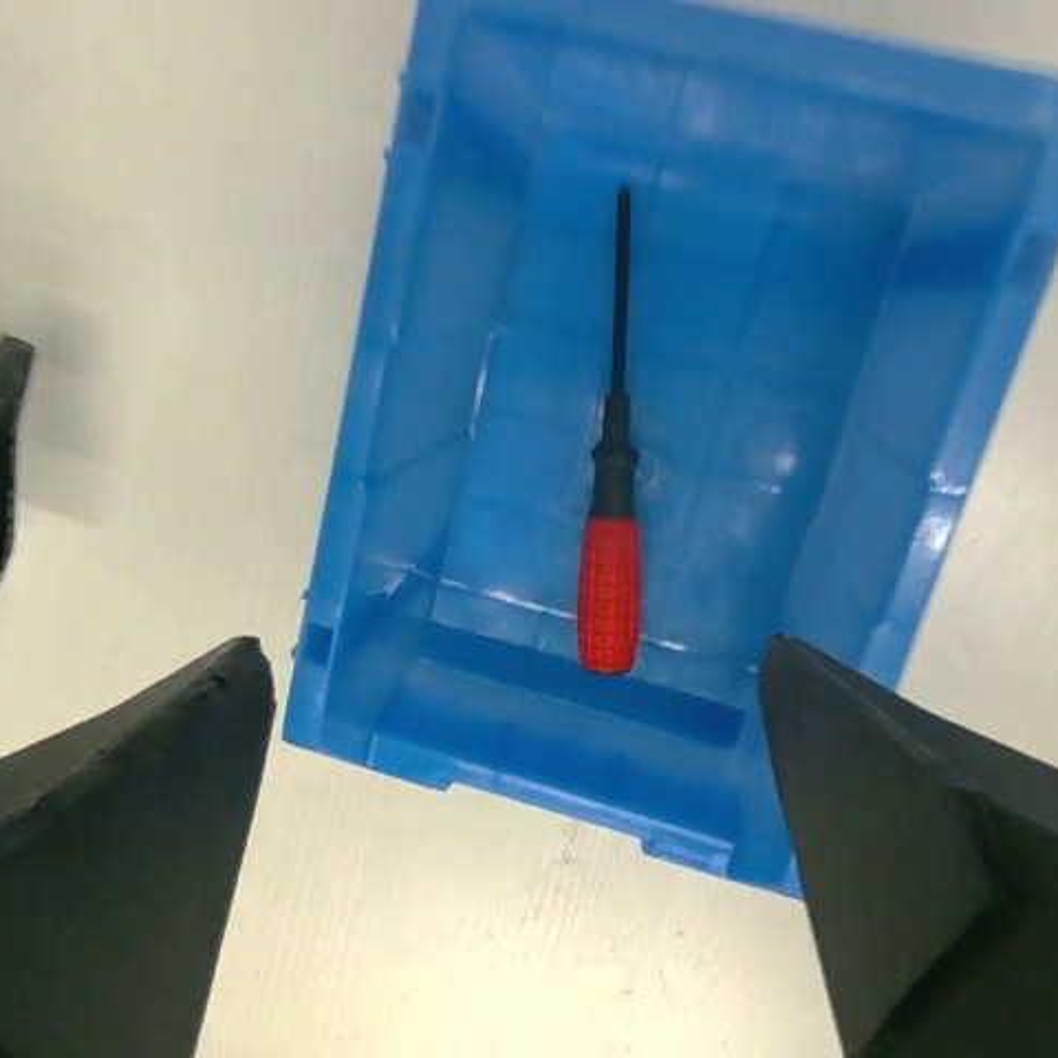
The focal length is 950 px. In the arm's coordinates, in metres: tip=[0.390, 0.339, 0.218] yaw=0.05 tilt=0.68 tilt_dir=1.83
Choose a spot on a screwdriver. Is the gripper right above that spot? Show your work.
Screwdriver: pixel (611, 534)
Where the gripper would land: (613, 472)
Error right in the picture: about 0.000 m
Error up in the picture: about -0.021 m
Picture right, in the arm's axes = (cos(yaw), sin(yaw)) = (cos(0.05), sin(0.05)) = (0.999, 0.050)
Picture up, in the arm's axes = (-sin(yaw), cos(yaw)) = (-0.050, 0.999)
Move = error right * picture right + error up * picture up = 0.000 * (0.999, 0.050) + (-0.021) * (-0.050, 0.999) = (0.001, -0.021) m
Target = tip + move = (0.390, 0.339) + (0.001, -0.021) = (0.391, 0.318) m
Distance to move = sqrt(0.001^2 + (-0.021)^2) = 0.021 m
Lined up (within 0.02 m)? 0.021 >= 0.02, so no
